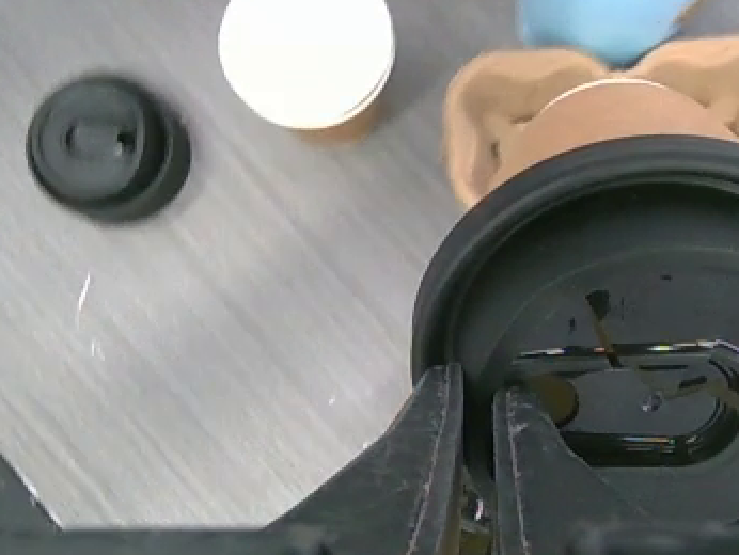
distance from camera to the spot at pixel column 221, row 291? 545 millimeters.
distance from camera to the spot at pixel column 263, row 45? 451 millimeters.
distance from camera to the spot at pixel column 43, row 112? 529 millimeters.
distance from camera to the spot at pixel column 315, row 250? 542 millimeters.
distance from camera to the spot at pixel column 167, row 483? 533 millimeters.
